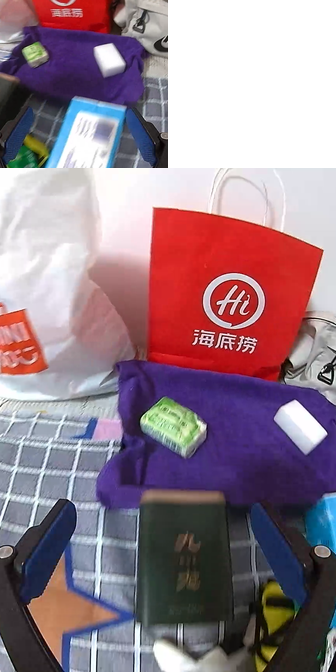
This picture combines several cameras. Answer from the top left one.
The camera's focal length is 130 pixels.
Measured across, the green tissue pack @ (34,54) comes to 0.06 m.
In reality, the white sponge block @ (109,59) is 0.06 m wide.
